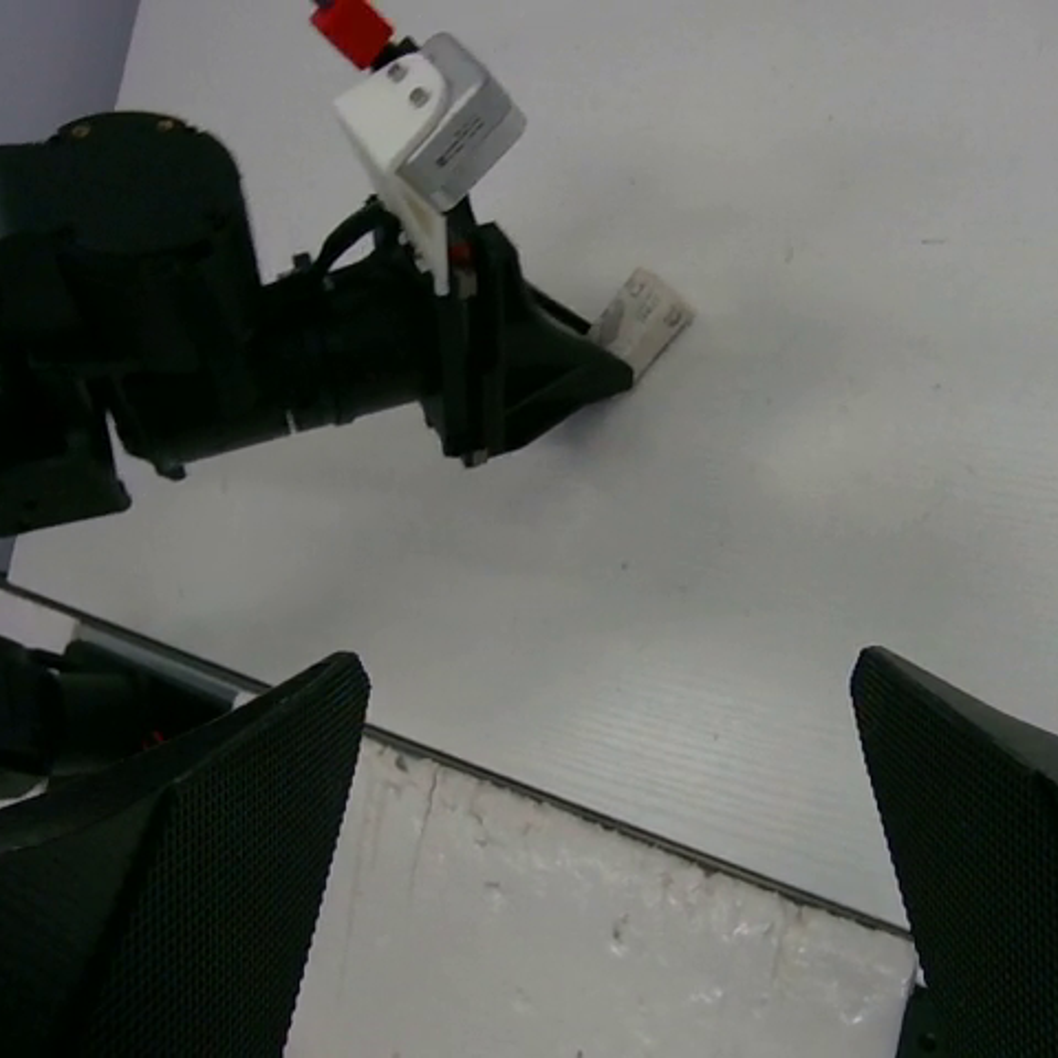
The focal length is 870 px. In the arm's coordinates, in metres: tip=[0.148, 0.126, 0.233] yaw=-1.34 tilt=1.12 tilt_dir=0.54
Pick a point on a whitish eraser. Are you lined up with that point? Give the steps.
Whitish eraser: at (646, 314)
Spot straight below the gripper: (917, 666)
Offset right in the image ≈ -0.111 m
Offset up in the image ≈ 0.164 m
Image right, in the arm's axes = (cos(yaw), sin(yaw)) = (cos(-1.34), sin(-1.34)) = (0.229, -0.973)
Image up, in the arm's axes = (-sin(yaw), cos(yaw)) = (0.973, 0.229)
Move = offset right × image right + offset up × image up = -0.111 × (0.229, -0.973) + 0.164 × (0.973, 0.229) = (0.134, 0.146) m
Goal = tip + move = (0.148, 0.126) + (0.134, 0.146) = (0.282, 0.272) m
Distance to move = √(0.134² + 0.146²) = 0.198 m
Lined up (within 0.02 m)? 0.198 ≥ 0.02, so no
